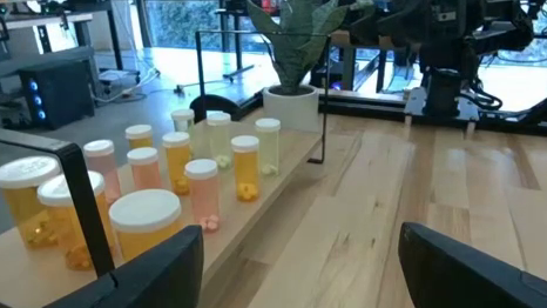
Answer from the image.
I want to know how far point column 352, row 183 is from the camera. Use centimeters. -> The depth is 50.9 centimeters.
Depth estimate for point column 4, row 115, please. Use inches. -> Its depth is about 113.6 inches.
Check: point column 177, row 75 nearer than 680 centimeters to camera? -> Yes.
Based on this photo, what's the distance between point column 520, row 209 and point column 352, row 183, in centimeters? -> My estimate is 19.7 centimeters.
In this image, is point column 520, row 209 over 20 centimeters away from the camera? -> Yes.
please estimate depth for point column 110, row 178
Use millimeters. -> It's roughly 366 millimeters from the lens.
